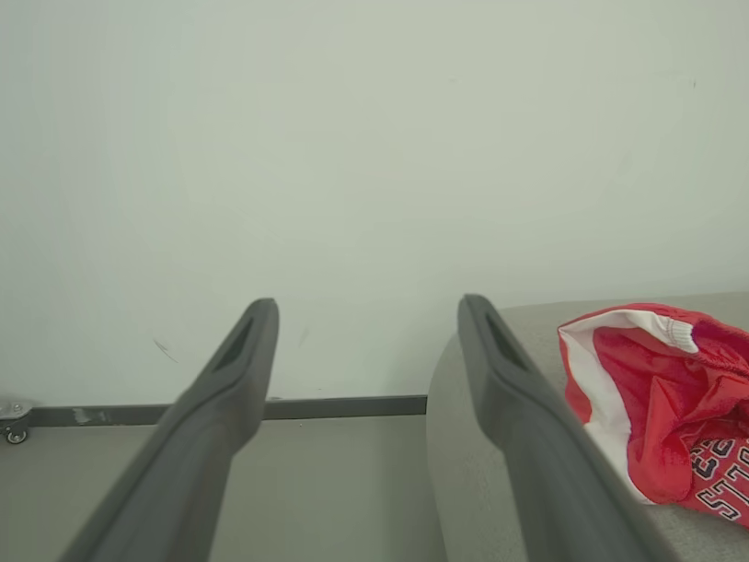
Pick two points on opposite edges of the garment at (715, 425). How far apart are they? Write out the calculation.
Real size ≈ 12.5 cm
Endpoints: (690, 508), (744, 332)
Size in pixels = √((744 - 690)² + (508 - 332)²) = 184 px
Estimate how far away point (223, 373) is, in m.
0.086
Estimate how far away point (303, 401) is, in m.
0.921
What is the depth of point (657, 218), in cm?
70.5
